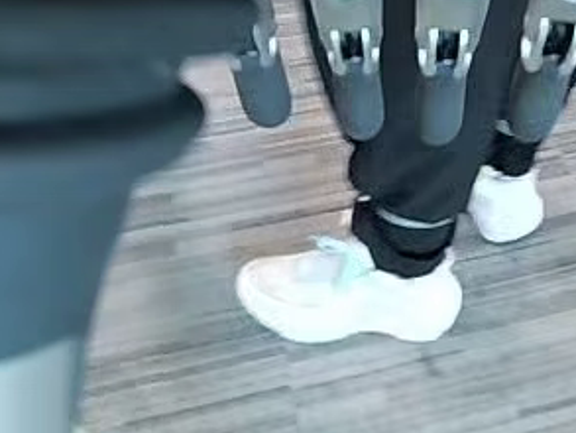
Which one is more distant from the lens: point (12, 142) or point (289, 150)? point (289, 150)
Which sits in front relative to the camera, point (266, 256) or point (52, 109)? point (52, 109)
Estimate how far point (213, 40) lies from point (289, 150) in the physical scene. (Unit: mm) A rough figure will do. 947
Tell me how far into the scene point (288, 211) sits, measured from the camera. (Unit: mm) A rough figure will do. 948
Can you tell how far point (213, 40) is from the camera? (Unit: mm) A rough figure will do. 75
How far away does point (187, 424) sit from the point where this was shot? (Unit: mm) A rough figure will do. 778
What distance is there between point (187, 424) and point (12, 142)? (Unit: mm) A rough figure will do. 757
